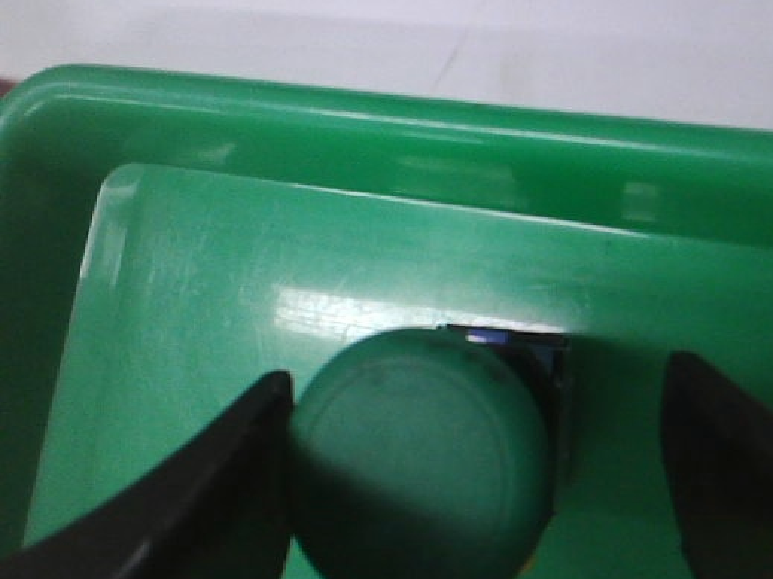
1. Which side of the fingers is the green button near (419,481) on, and how far over? Give it in centimetres. A rough figure will do.
left by 1 centimetre
